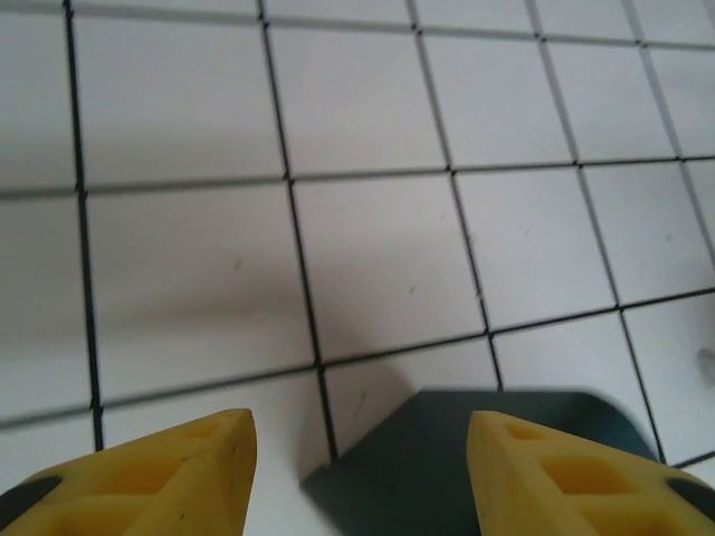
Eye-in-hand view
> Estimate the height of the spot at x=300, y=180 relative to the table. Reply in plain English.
It's 0 mm up.
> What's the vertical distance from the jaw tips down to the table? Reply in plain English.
The drop is 127 mm.
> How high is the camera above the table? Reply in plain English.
The camera is at 222 mm.
